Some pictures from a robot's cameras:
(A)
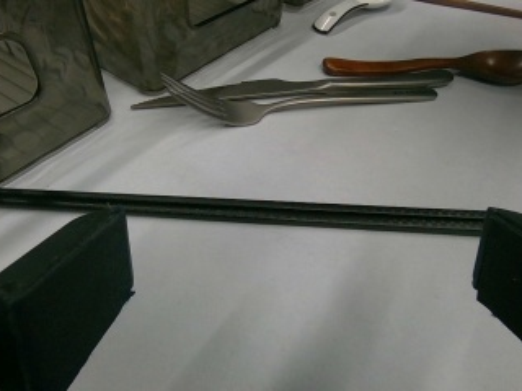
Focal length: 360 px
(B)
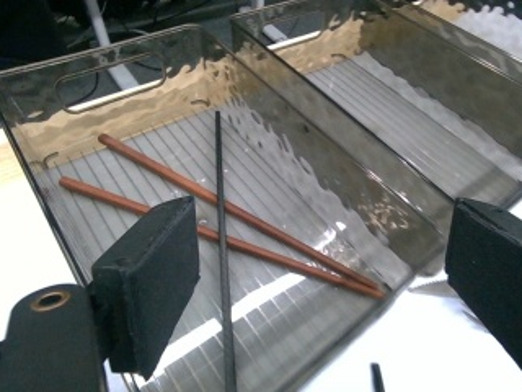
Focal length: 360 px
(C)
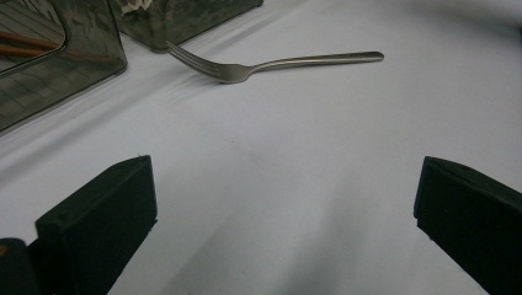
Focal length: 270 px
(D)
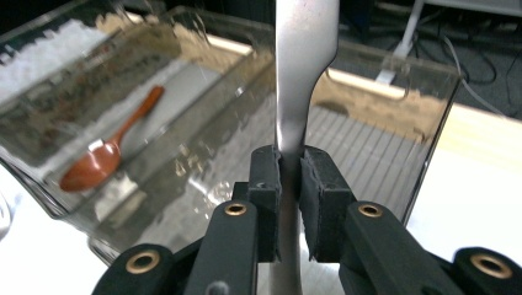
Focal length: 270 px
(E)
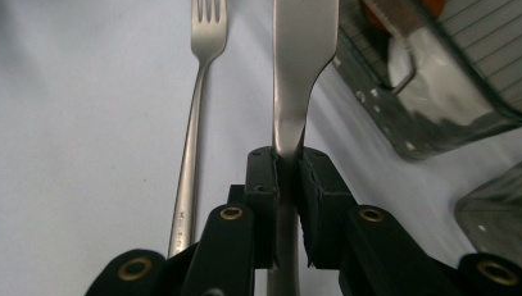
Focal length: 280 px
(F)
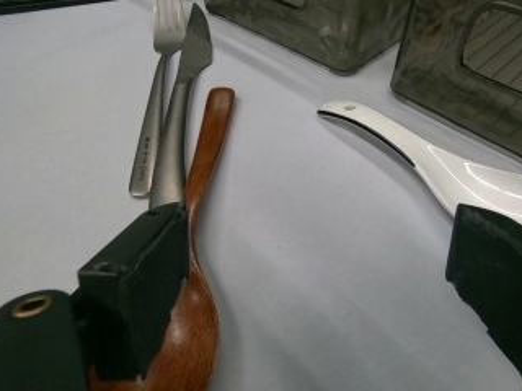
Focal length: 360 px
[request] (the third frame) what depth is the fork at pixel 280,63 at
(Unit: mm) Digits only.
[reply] 219
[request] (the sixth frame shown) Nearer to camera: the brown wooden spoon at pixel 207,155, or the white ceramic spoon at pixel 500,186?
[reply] white ceramic spoon
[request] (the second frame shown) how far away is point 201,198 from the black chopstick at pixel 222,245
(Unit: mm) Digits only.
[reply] 49
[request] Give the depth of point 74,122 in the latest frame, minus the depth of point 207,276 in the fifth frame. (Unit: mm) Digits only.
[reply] 163
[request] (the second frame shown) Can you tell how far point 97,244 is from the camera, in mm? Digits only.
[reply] 254
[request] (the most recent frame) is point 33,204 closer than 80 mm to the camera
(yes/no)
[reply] no
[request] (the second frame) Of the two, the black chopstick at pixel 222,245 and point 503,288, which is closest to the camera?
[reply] point 503,288
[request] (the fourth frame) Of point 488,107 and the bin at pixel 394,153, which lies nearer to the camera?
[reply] bin at pixel 394,153
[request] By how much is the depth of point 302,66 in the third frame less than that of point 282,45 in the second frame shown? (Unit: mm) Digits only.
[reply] 143
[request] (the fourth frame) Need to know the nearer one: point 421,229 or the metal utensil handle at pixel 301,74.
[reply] metal utensil handle at pixel 301,74
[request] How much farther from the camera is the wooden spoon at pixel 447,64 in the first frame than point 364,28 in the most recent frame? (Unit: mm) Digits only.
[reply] 65
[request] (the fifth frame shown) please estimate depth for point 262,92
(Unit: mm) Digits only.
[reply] 167
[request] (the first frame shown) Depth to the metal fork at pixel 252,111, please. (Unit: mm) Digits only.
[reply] 218
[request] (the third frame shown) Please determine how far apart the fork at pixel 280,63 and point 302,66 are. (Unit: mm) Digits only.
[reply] 20
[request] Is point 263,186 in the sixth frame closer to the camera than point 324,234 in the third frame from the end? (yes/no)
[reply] no
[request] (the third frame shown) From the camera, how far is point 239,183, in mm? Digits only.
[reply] 146
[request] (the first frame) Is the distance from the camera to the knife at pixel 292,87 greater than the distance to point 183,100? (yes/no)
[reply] yes
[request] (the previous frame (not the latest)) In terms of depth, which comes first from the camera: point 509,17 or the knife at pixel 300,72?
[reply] knife at pixel 300,72
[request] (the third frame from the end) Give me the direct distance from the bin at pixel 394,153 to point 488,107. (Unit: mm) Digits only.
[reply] 1183
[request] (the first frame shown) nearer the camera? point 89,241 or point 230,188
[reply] point 89,241
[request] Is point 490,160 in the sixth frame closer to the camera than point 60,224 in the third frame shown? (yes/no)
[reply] no
